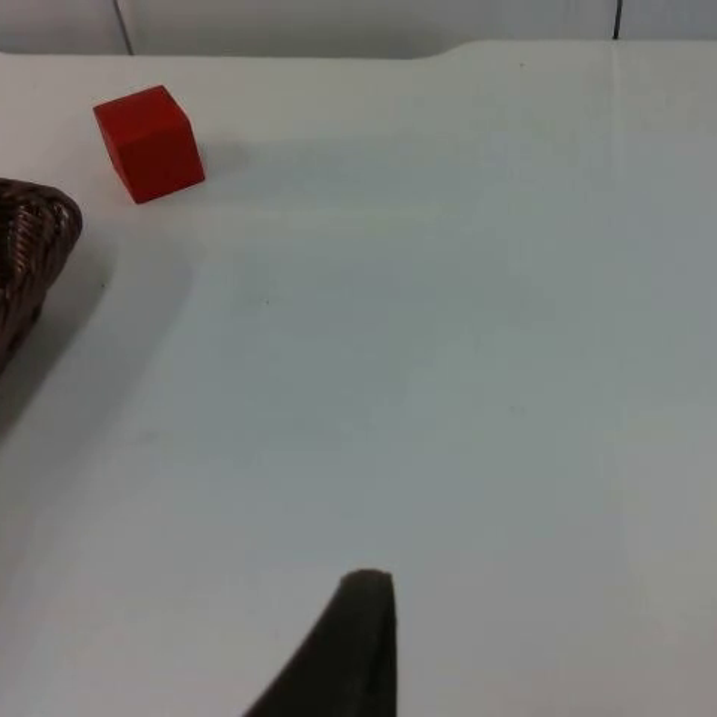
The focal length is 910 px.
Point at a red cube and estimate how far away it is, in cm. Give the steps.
Location: (147, 142)
Edge pixels: (133, 93), (169, 193)
Size in pixels = √((169 − 133)² + (193 − 93)²) = 106 px
Actual size ≈ 6.7 cm
Depth = focal length × actual size ÷ size in pixels = 910 × 6.7 ÷ 106 = 57.5 cm
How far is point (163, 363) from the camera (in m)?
0.52
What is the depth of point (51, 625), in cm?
41.6
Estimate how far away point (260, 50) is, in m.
0.75
